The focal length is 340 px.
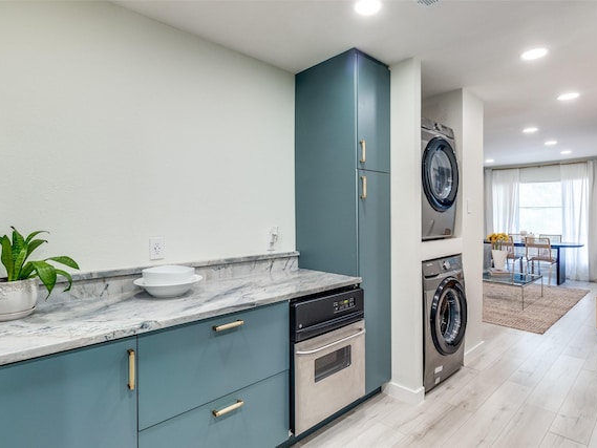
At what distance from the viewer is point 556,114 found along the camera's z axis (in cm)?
361

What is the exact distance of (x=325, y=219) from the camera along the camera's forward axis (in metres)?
2.32

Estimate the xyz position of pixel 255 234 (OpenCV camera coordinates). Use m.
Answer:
(-0.29, 0.07, 2.32)

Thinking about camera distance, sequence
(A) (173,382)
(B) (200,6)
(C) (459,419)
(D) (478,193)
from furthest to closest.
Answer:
(D) (478,193)
(C) (459,419)
(B) (200,6)
(A) (173,382)

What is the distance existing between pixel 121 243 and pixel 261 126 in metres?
1.19

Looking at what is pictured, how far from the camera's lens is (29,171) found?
152 cm

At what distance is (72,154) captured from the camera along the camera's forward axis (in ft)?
5.35

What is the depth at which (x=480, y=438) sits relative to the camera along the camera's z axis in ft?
6.19

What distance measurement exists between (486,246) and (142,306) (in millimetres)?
7401

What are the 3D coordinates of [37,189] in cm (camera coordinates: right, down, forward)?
(-116, -15, 154)

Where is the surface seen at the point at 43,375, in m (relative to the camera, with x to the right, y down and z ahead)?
(-0.80, 0.47, 1.08)

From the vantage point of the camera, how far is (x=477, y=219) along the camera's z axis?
122 inches

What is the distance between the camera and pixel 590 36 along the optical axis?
198 cm

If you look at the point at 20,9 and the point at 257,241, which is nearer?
the point at 20,9

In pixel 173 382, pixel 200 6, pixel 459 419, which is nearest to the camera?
pixel 173 382

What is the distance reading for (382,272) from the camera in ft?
7.63

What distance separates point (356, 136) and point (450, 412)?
1883 millimetres

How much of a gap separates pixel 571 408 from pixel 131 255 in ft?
9.43

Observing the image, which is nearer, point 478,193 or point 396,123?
point 396,123

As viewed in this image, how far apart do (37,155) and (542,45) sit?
2.90m

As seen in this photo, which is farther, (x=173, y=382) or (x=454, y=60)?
(x=454, y=60)

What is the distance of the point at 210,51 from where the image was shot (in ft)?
6.93

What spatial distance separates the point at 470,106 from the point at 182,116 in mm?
2440
